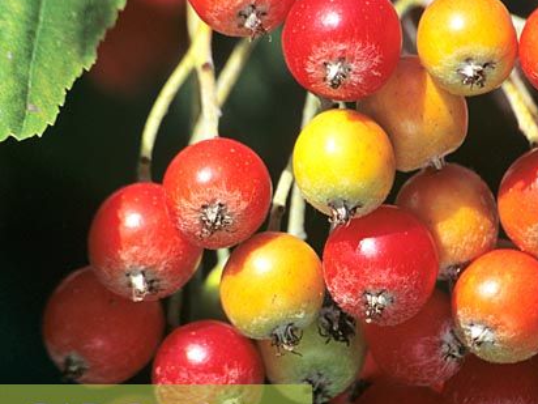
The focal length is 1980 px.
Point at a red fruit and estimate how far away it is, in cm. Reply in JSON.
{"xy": [98, 331], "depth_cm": 18.4}
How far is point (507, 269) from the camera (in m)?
0.173
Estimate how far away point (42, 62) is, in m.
0.190
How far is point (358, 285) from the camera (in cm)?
17.1
